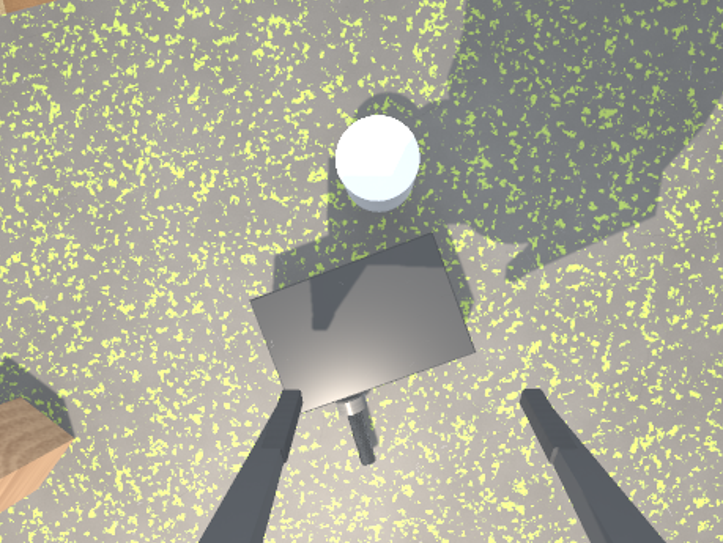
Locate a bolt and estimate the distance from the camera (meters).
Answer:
(358,425), 0.158 meters

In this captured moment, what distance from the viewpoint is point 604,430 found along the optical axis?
0.159 m

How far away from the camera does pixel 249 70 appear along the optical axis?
0.171 meters

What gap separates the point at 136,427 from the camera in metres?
0.179

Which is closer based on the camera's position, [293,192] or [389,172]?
[389,172]

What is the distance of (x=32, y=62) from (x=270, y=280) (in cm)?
17.0

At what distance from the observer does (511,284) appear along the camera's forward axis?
0.162 metres

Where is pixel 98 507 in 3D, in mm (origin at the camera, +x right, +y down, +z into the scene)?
(-147, 132, 181)

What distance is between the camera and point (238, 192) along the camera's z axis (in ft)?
0.566

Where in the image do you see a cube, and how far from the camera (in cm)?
(11, 455), 15.7 cm

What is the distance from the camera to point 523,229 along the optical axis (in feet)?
0.528

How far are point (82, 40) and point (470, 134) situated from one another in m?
0.207

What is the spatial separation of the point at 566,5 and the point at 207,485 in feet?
1.021

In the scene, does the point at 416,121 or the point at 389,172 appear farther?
the point at 416,121

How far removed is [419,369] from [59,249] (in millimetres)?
201

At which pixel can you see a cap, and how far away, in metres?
(377,162), 0.139 metres

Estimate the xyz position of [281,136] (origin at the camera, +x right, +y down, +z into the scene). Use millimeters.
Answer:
(-41, -70, 170)

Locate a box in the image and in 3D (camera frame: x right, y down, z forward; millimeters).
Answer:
(364,323), at (2, 23, 139)

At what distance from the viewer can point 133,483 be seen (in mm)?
180

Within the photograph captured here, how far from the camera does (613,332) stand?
158mm
